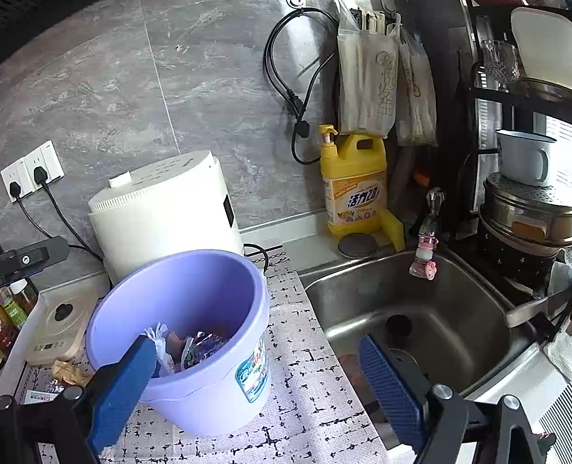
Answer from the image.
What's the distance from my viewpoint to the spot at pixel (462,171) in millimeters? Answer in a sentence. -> The scene depth at the spot at pixel (462,171) is 483 millimeters.
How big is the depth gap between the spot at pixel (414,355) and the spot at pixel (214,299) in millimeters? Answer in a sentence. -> The spot at pixel (414,355) sits deeper in the scene than the spot at pixel (214,299), by 146 millimeters.
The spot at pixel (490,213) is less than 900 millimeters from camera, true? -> Yes.
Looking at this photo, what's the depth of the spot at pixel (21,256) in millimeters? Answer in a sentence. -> The photo places the spot at pixel (21,256) at a depth of 115 millimeters.
